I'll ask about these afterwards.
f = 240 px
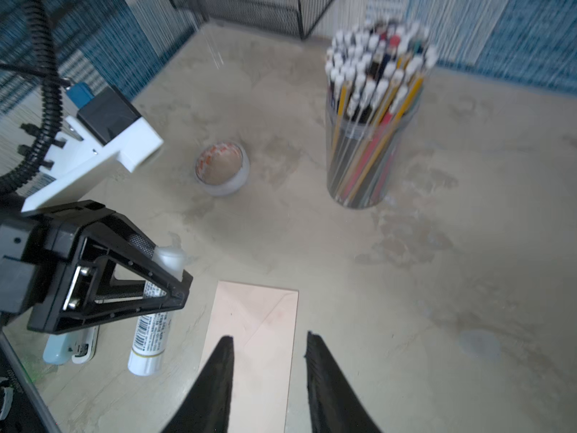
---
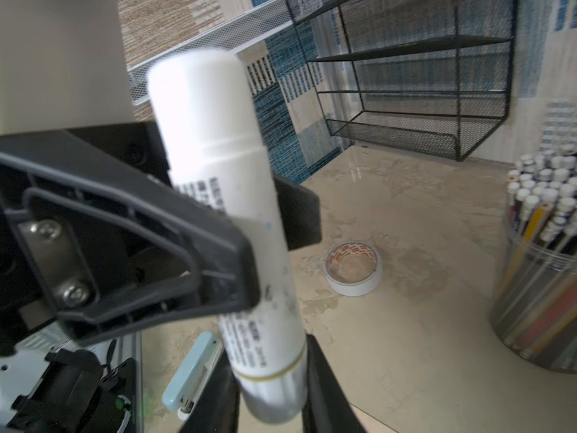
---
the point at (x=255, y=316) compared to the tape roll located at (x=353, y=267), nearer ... the point at (x=255, y=316)
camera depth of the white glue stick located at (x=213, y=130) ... 48 millimeters
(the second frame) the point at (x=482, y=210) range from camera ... 415 millimeters
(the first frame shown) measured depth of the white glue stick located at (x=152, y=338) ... 178 millimeters
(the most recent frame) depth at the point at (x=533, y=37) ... 375 millimeters
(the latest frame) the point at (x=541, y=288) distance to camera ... 213 millimeters
